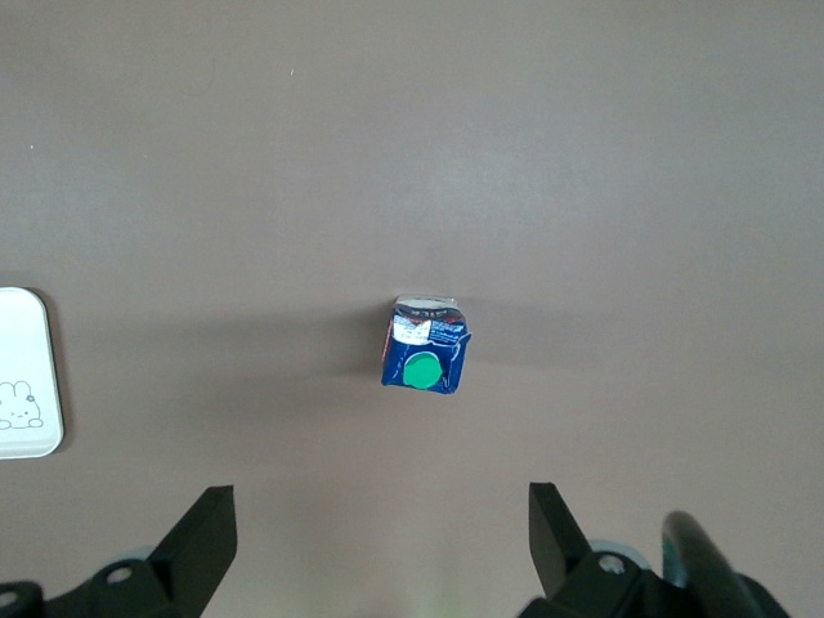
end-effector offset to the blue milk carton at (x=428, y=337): right: 1 in, up: 0 in, forward: 11 in
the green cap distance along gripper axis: 11 in
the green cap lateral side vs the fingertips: right
